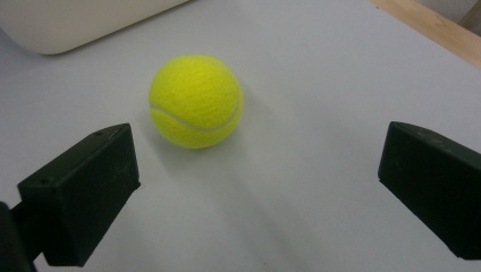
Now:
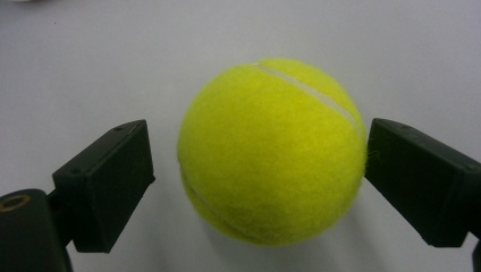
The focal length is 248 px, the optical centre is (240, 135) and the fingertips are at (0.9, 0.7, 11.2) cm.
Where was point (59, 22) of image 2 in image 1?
[71, 65]
